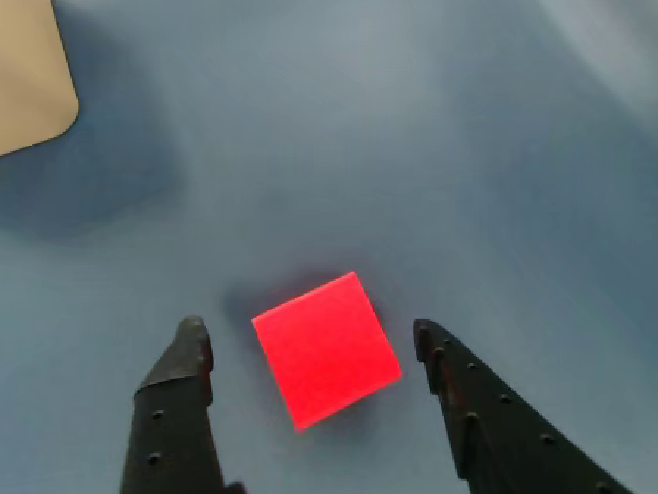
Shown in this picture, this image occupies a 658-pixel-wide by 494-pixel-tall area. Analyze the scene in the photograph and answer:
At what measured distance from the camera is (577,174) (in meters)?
0.173

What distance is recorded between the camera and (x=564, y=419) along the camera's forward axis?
0.164 m

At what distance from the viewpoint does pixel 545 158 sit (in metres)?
0.173

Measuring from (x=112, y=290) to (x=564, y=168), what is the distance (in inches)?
8.54

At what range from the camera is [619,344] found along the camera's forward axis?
16.7cm

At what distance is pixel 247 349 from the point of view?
0.160 metres

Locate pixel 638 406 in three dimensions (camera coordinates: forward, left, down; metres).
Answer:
(0.166, -0.144, 0.074)

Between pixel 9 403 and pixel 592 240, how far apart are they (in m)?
0.262

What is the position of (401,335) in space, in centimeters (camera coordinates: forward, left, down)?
(16.2, -3.2, 3.9)

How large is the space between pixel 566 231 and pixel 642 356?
68 millimetres

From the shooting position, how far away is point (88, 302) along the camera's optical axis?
0.157m

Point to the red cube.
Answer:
(326, 350)

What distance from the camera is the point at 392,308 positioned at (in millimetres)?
163

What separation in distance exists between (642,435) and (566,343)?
0.179 ft

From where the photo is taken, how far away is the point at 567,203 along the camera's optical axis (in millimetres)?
171
